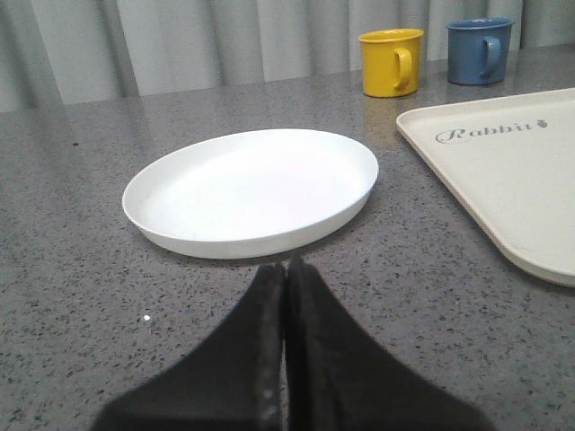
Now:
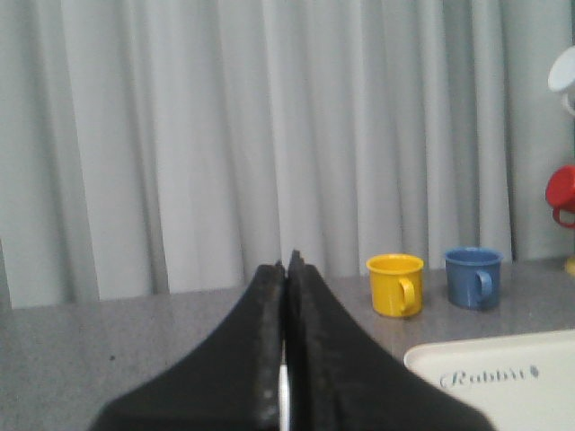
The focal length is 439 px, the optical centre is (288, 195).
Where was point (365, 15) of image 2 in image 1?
out of view
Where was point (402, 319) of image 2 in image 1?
[395, 97]
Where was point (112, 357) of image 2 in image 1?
[77, 145]
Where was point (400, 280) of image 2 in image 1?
[396, 50]
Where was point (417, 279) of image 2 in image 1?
[415, 51]
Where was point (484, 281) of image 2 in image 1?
[492, 47]
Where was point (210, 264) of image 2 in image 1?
[181, 61]
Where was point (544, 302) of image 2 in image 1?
[554, 75]
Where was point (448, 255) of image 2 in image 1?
[452, 25]
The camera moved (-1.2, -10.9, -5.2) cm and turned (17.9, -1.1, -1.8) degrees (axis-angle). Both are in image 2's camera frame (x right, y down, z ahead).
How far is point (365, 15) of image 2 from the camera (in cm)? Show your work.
Match in image 1: out of view, so can't triangulate
Estimated depth ≈ 71.2 cm
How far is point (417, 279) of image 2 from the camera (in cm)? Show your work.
Match in image 1: (415, 51)
Lens distortion: small
With the camera's turn undone = (415, 51) rotated by (-17.9, 1.1, 1.8) degrees = (420, 197)
Shift in y = 197 − 279 = -82 px
Pixels from centre = 197 − 195 = 2 px
Depth = (focal length × move down − pixels from centre × move ahead) / shift = (439 × (-10.9) − 2 × (-5.2)) / (-82) = (-4785.1 − (-10.4)) / (-82) = -4774.7 / (-82) = 58.2 cm
